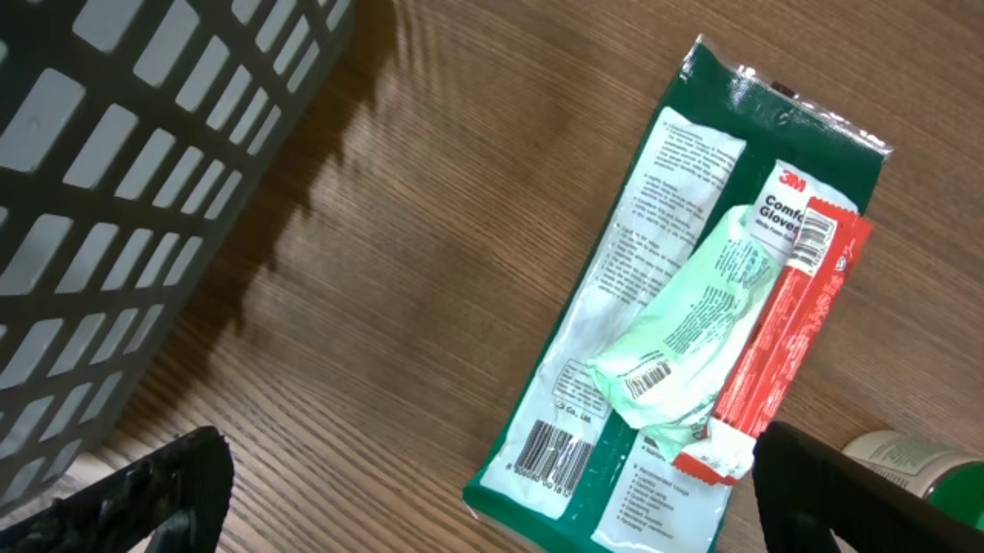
Input: Someone behind the camera is looking at the green packet seen at <578, 486>. Which way should they turn their head to see the bottle seen at <941, 473>, left or right?
[A] left
[B] right
Output: B
Input: To bring the green packet seen at <578, 486> into the middle of the view after focusing on the bottle seen at <941, 473>, should I tell the operator to pan left or right?
[A] left
[B] right
Output: A
